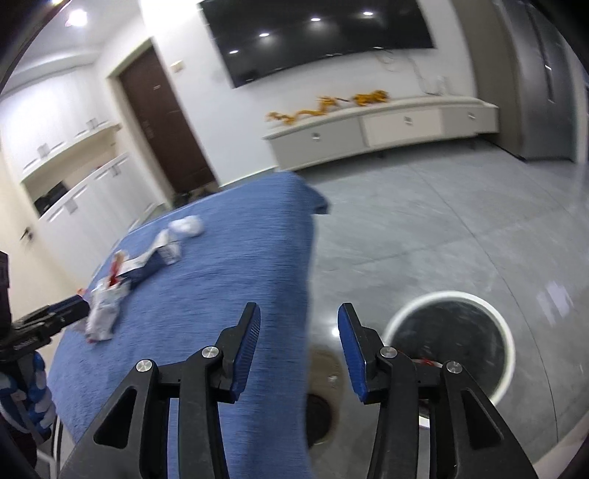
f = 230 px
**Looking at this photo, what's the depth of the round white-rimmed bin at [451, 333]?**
364 millimetres

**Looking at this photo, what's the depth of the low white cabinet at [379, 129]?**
1250 millimetres

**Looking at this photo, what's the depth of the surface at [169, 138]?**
2094 millimetres

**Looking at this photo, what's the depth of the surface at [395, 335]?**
344 millimetres

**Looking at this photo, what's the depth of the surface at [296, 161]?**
1431 millimetres

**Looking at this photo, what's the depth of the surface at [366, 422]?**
417 millimetres

